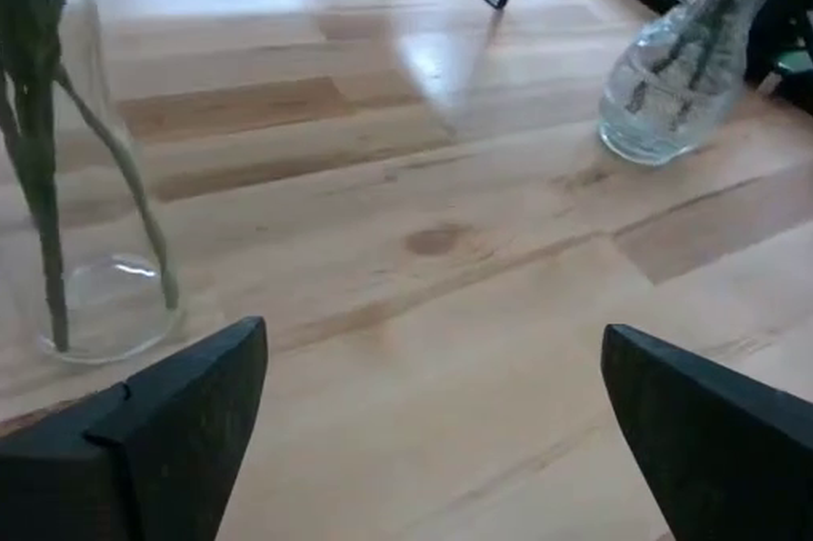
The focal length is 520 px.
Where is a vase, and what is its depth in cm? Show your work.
Location: (673, 88)
Edge pixels: (644, 29), (742, 82)
Size in the image = sqrt((742 - 644)^2 + (82 - 29)^2) = 111 px
True size: about 6.9 cm
Depth = focal length * true size / size in the image = 520 * 6.9 / 111 = 32.3 cm
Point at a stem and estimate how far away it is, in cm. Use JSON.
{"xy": [120, 155], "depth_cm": 26.3}
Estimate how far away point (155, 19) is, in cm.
35.1
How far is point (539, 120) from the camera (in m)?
0.360
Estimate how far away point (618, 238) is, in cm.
29.4
